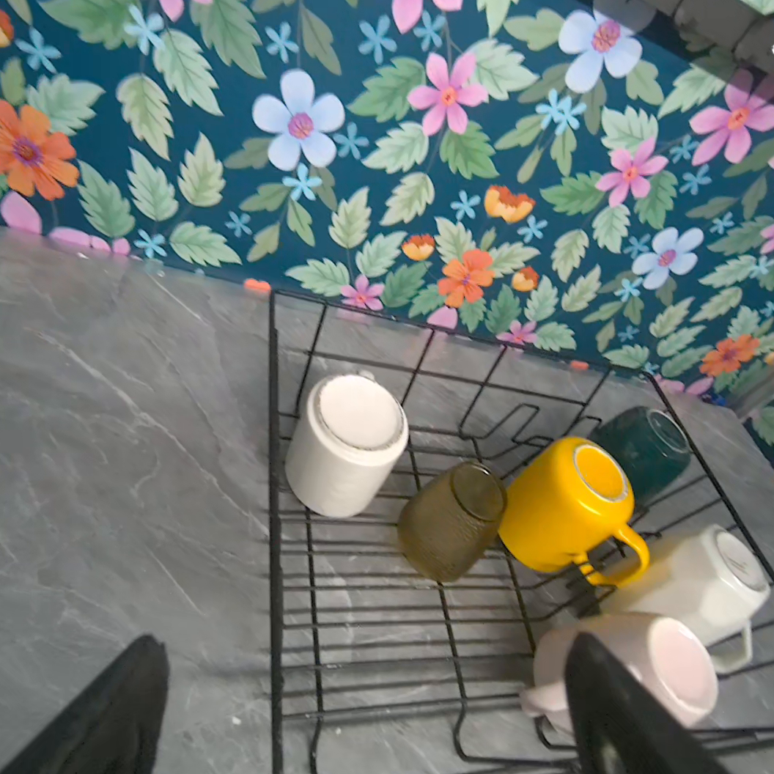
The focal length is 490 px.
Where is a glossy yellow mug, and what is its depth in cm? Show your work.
Location: (571, 497)
Endpoints: (569, 564), (597, 445)
Apparent span = sqrt((597 - 569)**2 + (564 - 445)**2) = 122 px
True span ~ 9.9 cm
Depth = focal length * true span / apparent span = 490 * 9.9 / 122 = 39.8 cm
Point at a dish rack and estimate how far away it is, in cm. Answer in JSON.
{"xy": [400, 656], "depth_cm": 37.8}
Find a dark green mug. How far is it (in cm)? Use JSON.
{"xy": [644, 439], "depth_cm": 44.8}
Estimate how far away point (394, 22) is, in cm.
43.8
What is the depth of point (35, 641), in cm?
30.2
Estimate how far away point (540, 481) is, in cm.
40.8
